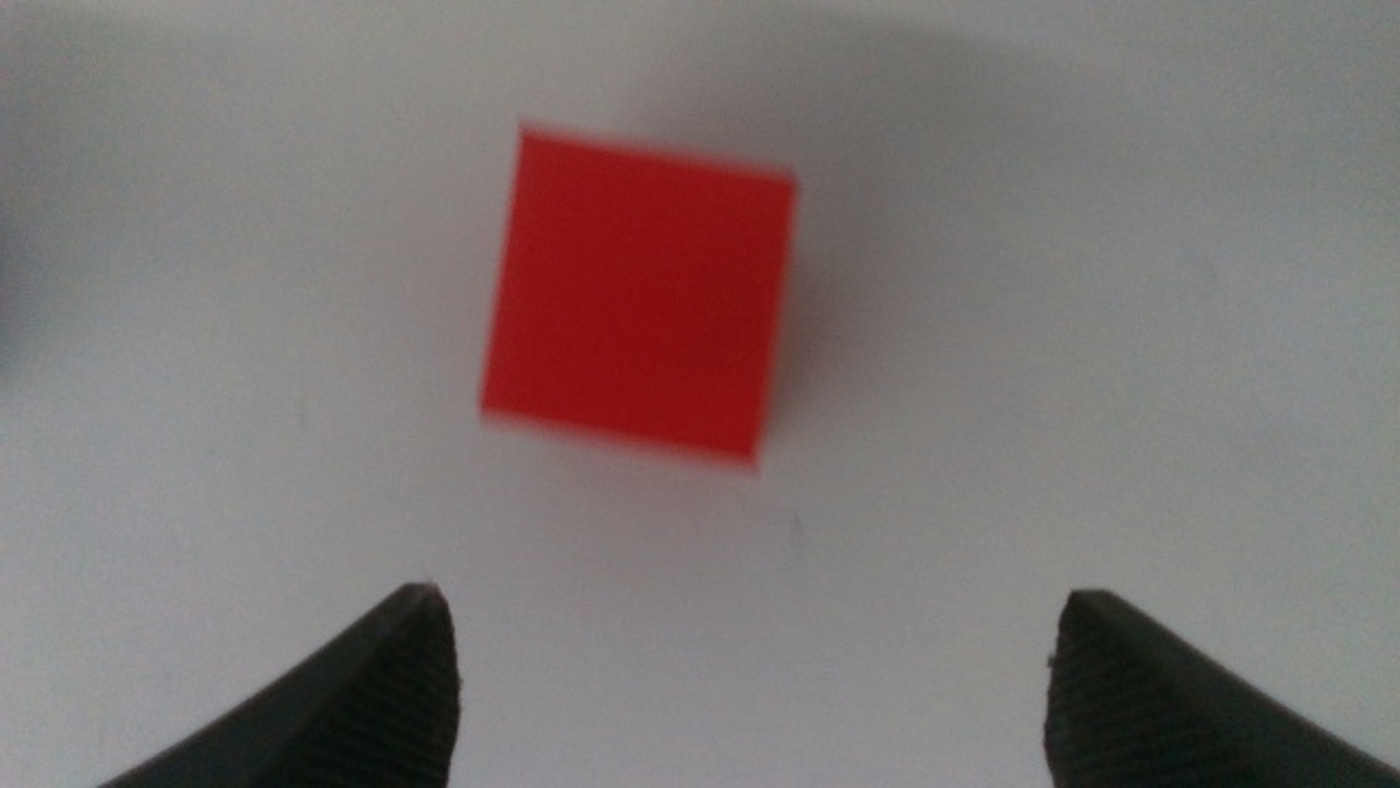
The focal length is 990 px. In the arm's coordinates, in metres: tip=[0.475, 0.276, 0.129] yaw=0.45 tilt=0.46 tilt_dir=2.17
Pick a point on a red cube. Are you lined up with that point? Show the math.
Red cube: at (644, 265)
Where the gripper would land: (764, 579)
Gap right in the picture ≈ -0.020 m
Gap up in the picture ≈ 0.059 m
Picture right, in the arm's axes = (cos(yaw), sin(yaw)) = (cos(0.45), sin(0.45)) = (0.900, 0.435)
Picture up, in the arm's axes = (-sin(yaw), cos(yaw)) = (-0.435, 0.900)
Move = gap right × picture right + gap up × picture up = -0.020 × (0.900, 0.435) + 0.059 × (-0.435, 0.900) = (-0.044, 0.044) m
New position = tip + move = (0.475, 0.276) + (-0.044, 0.044) = (0.431, 0.320) m
Distance to move = √((-0.044)² + 0.044²) = 0.062 m
Lined up (within 0.02 m)? 0.062 ≥ 0.02, so no
